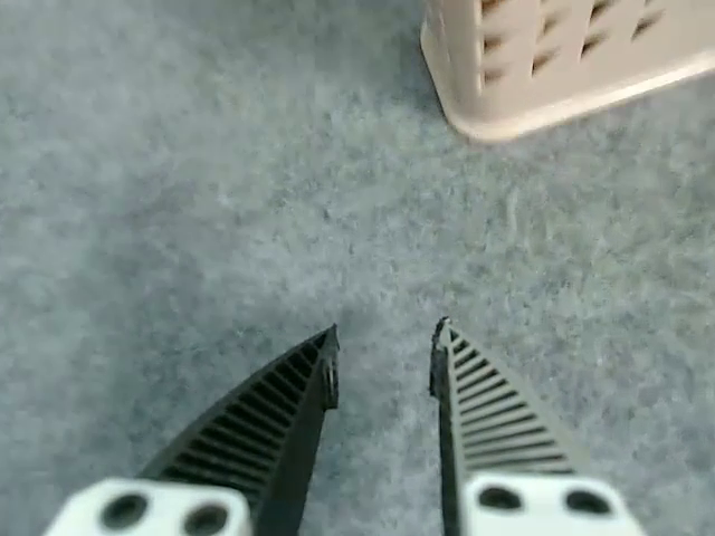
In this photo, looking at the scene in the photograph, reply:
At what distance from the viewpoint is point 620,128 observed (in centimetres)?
17.2

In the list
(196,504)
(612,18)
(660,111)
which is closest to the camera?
(196,504)

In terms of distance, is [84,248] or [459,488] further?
[84,248]

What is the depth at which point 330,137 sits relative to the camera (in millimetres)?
201

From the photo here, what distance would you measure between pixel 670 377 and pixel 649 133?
0.264 ft

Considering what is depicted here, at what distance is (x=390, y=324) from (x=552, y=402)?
0.054 meters

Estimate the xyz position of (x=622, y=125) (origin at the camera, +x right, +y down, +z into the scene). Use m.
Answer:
(0.090, -0.048, 0.172)

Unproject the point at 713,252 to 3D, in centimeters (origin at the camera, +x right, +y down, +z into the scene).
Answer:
(10.6, -0.4, 15.1)

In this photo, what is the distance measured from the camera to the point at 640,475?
0.445 feet

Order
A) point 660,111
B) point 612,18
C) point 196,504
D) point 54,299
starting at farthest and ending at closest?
point 54,299, point 660,111, point 612,18, point 196,504

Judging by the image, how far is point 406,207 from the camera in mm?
182

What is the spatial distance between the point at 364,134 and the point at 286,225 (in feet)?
0.154

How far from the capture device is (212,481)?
0.081 m

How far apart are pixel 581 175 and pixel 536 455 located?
4.54 inches

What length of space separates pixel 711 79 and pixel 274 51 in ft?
0.549

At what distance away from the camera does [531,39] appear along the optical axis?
139 mm

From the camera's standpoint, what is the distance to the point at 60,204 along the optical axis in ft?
0.736

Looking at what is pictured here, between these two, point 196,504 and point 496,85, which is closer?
point 196,504

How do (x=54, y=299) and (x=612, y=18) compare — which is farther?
(x=54, y=299)

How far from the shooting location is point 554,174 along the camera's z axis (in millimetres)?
173

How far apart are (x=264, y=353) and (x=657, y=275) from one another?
0.420ft

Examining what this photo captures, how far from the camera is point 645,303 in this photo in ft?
0.497

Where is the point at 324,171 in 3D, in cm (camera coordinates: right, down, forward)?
(-1.3, -3.7, 19.6)
